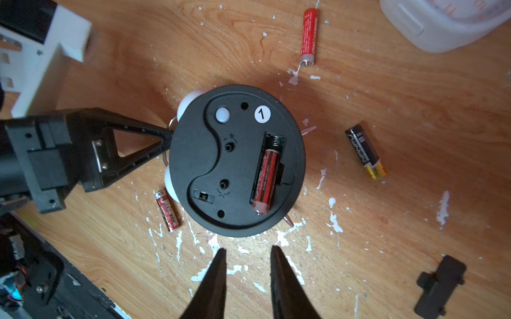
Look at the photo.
On the wrist cam picture, the battery at [266, 179] is away from where the fingers aim, vertically, by 1.0 cm up.
Measured sideways from the fingers, the position of the battery at [266, 179] is 1.2 cm right.
